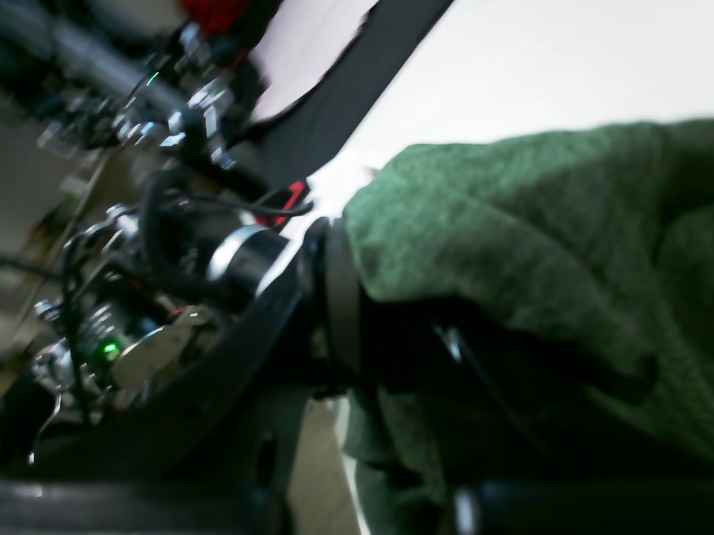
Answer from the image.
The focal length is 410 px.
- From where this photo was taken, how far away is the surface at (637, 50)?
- 19.6 centimeters
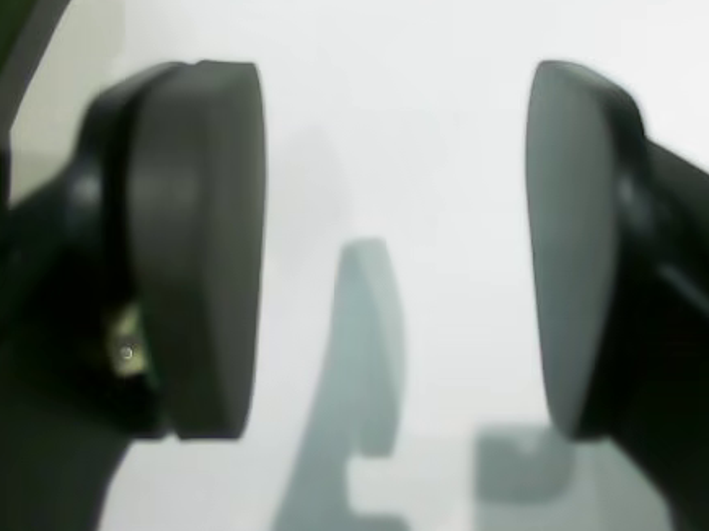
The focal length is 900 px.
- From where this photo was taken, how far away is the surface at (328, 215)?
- 19.9 centimeters
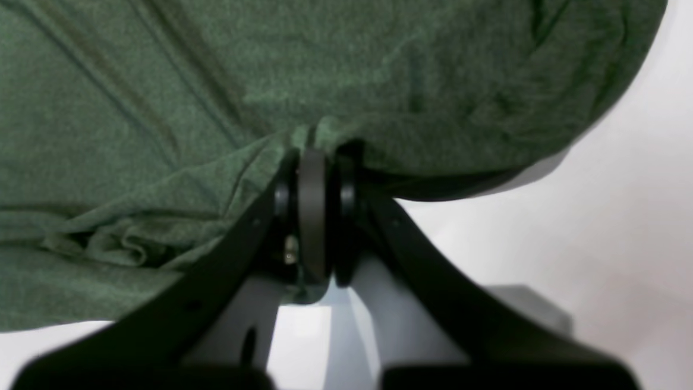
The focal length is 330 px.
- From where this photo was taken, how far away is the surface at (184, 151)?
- 15.4 centimeters
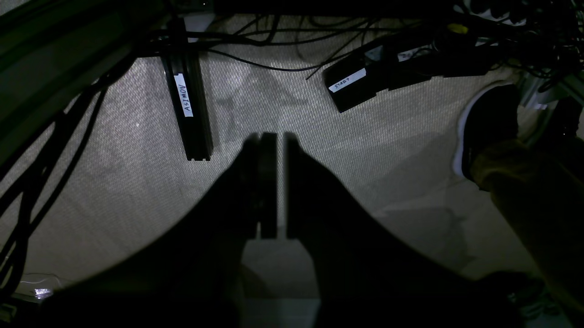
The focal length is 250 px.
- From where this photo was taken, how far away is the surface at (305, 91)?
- 43.8 centimeters
